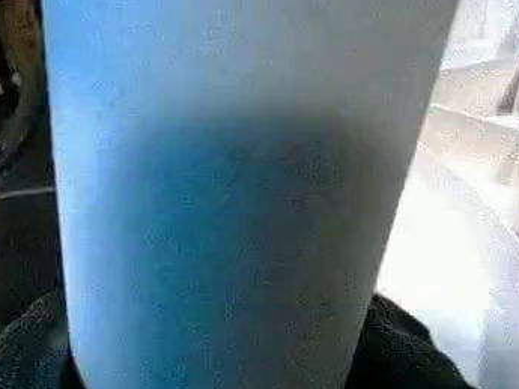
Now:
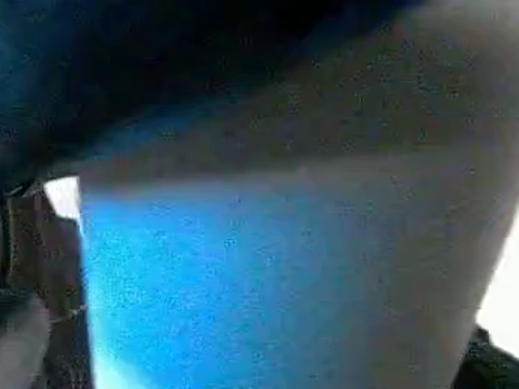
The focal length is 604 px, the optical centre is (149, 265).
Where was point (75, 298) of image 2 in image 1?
hidden
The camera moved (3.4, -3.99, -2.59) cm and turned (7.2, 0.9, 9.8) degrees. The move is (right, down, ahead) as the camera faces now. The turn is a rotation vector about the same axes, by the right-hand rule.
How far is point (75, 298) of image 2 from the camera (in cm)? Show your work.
In image 1: hidden, so can't triangulate
Estimated depth ≈ 46.2 cm
